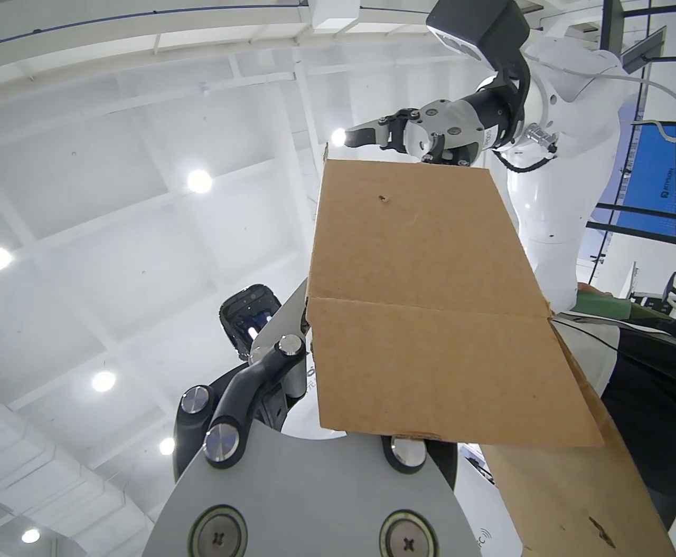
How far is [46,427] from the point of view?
369.4 cm

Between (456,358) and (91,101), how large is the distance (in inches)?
169.79

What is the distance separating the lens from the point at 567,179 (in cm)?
27.6

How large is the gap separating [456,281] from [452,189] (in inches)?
1.96

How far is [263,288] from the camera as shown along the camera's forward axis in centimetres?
65.8

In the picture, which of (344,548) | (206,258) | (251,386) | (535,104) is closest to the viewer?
(344,548)

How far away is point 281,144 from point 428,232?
414.4 cm

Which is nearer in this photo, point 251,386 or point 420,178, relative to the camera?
point 251,386

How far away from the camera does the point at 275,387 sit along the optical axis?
0.270 ft

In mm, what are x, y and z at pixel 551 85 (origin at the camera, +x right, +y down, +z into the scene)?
(204, -164, 200)

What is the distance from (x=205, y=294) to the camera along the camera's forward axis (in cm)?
418.6

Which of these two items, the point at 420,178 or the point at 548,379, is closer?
the point at 548,379

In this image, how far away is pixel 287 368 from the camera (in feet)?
0.271

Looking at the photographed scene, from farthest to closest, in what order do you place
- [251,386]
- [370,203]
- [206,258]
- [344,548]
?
1. [206,258]
2. [370,203]
3. [251,386]
4. [344,548]

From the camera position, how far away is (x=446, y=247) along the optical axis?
0.283 ft

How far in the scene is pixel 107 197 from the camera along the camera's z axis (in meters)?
3.279

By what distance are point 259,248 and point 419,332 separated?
4.318 m

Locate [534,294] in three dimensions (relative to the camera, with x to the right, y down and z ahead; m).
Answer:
(0.067, 0.008, 0.076)

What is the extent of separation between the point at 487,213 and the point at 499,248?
0.70 inches

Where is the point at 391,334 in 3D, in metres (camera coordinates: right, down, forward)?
(0.018, 0.017, 0.067)

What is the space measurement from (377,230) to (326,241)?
0.019 m

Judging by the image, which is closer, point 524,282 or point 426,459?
point 426,459

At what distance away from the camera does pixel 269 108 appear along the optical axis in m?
3.551
